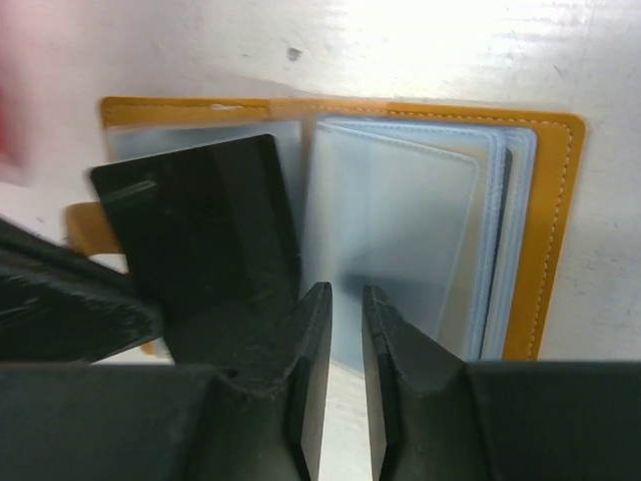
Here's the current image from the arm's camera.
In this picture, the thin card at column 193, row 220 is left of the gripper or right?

left

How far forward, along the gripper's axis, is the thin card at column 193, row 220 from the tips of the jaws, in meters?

0.008

